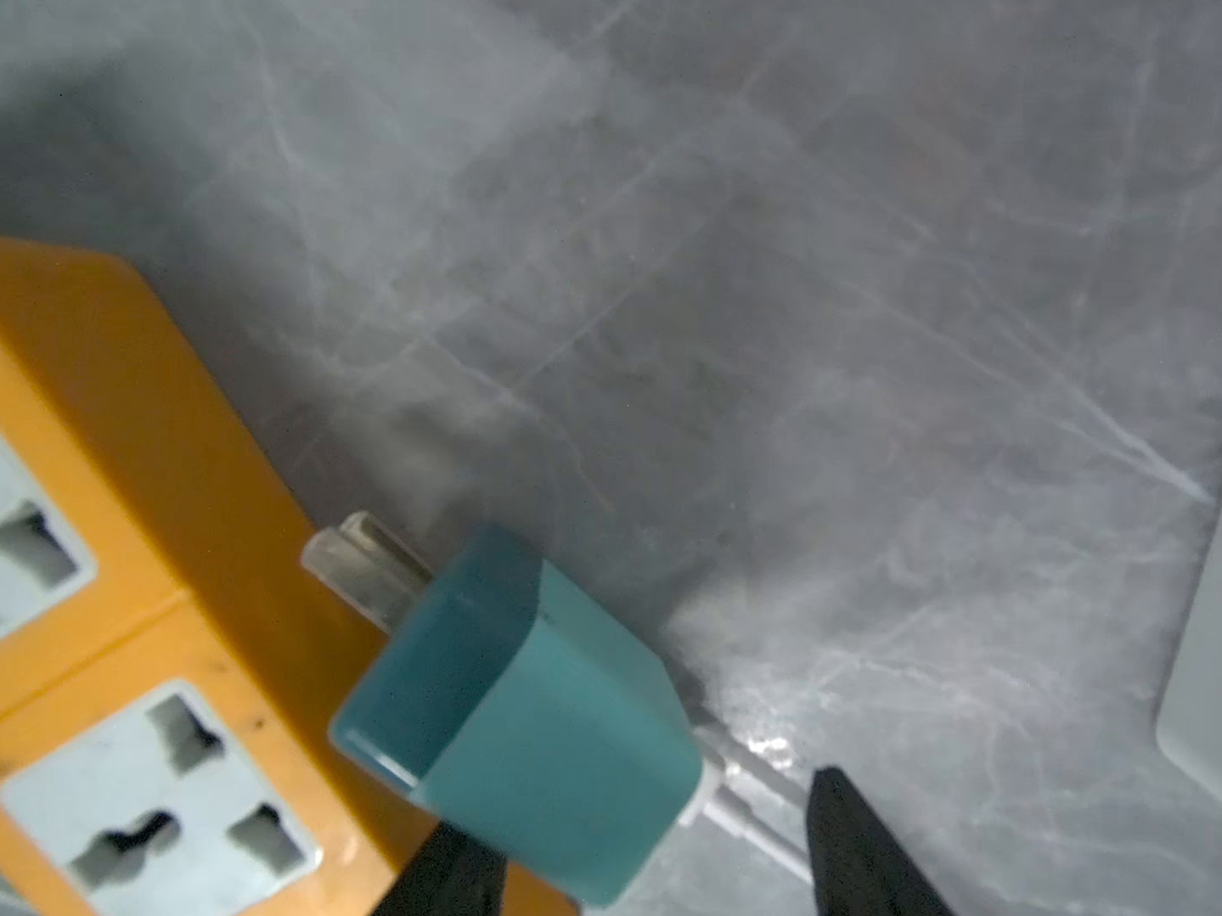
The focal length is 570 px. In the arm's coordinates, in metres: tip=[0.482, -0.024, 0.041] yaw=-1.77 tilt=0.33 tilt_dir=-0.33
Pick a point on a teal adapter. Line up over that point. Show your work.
Teal adapter: at (533, 722)
Spot straight below the gripper: (639, 721)
Gap right in the image ≈ -0.016 m
Gap up in the image ≈ 0.021 m
Image right, in the arm's axes = (cos(yaw), sin(yaw)) = (cos(-1.77), sin(-1.77)) = (-0.198, -0.980)
Image up, in the arm's axes = (-sin(yaw), cos(yaw)) = (0.980, -0.198)
Move = gap right · image right + gap up · image up = -0.016 · (-0.198, -0.980) + 0.021 · (0.980, -0.198) = (0.024, 0.012) m
New position = tip + move = (0.482, -0.024) + (0.024, 0.012) = (0.506, -0.012) m
Length of the move = √(0.024² + 0.012²) = 0.027 m
Lined up before moving (within 0.02 m)? 0.027 ≥ 0.02, so no
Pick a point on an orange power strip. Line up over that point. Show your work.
Orange power strip: at (22, 555)
Spot straight below the gripper: (639, 721)
Gap right in the image ≈ -0.085 m
Gap up in the image ≈ 0.042 m
Image right, in the arm's axes = (cos(yaw), sin(yaw)) = (cos(-1.77), sin(-1.77)) = (-0.198, -0.980)
Image up, in the arm's axes = (-sin(yaw), cos(yaw)) = (0.980, -0.198)
Move = gap right · image right + gap up · image up = -0.085 · (-0.198, -0.980) + 0.042 · (0.980, -0.198) = (0.058, 0.075) m
New position = tip + move = (0.482, -0.024) + (0.058, 0.075) = (0.540, 0.051) m
Length of the move = √(0.058² + 0.075²) = 0.095 m
Lined up before moving (within 0.02 m)? 0.095 ≥ 0.02, so no
